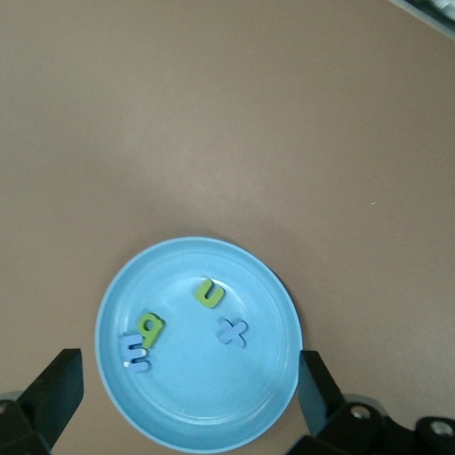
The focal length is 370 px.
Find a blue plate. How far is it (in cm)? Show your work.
Position in the image: (217, 384)
Edge pixels: (96, 345), (301, 345)
Size in the image = 301 − 96 = 205 px
Physical size ≈ 19.8 cm
Depth = focal length × physical size / size in the image = 370 × 19.8 / 205 = 35.7 cm
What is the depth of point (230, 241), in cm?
36.8
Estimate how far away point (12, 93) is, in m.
0.432
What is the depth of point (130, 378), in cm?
36.7
